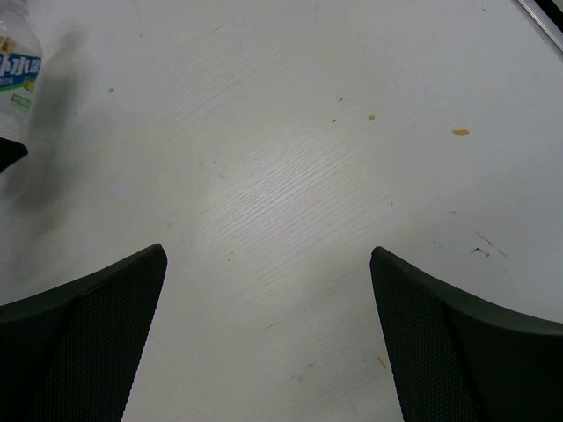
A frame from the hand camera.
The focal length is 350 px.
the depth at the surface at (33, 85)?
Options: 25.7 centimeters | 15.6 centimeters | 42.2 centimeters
42.2 centimeters
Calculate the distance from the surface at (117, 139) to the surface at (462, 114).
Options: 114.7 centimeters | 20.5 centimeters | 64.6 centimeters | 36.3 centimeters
36.3 centimeters
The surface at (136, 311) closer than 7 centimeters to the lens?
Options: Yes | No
No
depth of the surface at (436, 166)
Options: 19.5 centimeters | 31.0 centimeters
31.0 centimeters
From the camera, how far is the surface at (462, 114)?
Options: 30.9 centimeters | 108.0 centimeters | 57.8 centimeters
30.9 centimeters
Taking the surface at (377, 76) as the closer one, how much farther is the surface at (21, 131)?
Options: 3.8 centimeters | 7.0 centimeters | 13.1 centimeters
7.0 centimeters
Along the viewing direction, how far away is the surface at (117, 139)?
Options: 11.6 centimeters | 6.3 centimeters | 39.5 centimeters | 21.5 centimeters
39.5 centimeters
